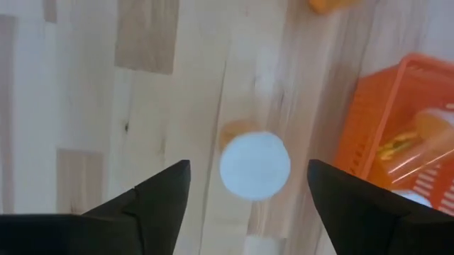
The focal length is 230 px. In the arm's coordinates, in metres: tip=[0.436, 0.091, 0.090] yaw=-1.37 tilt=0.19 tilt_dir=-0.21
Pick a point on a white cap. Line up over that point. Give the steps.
White cap: pixel (254, 163)
Where the gripper would land: (239, 148)
Offset right in the image ≈ 0.009 m
Offset up in the image ≈ -0.010 m
Image right, in the arm's axes = (cos(yaw), sin(yaw)) = (cos(-1.37), sin(-1.37)) = (0.199, -0.980)
Image up, in the arm's axes = (-sin(yaw), cos(yaw)) = (0.980, 0.199)
Move = offset right * image right + offset up * image up = 0.009 * (0.199, -0.980) + (-0.010) * (0.980, 0.199) = (-0.008, -0.011) m
Target = tip + move = (0.436, 0.091) + (-0.008, -0.011) = (0.428, 0.080) m
Length of the move = sqrt((-0.008)^2 + (-0.011)^2) = 0.014 m
Lined up before moving (within 0.02 m)? 0.014 < 0.02, so yes
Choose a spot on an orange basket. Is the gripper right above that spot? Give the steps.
Orange basket: pixel (410, 88)
Where the gripper would land: (239, 148)
Offset right in the image ≈ 0.159 m
Offset up in the image ≈ 0.037 m
Image right, in the arm's axes = (cos(yaw), sin(yaw)) = (cos(-1.37), sin(-1.37)) = (0.199, -0.980)
Image up, in the arm's axes = (-sin(yaw), cos(yaw)) = (0.980, 0.199)
Move = offset right * image right + offset up * image up = 0.159 * (0.199, -0.980) + 0.037 * (0.980, 0.199) = (0.068, -0.148) m
Target = tip + move = (0.436, 0.091) + (0.068, -0.148) = (0.504, -0.057) m
Length of the move = sqrt(0.068^2 + (-0.148)^2) = 0.163 m
Lined up (within 0.02 m)? 0.163 >= 0.02, so no
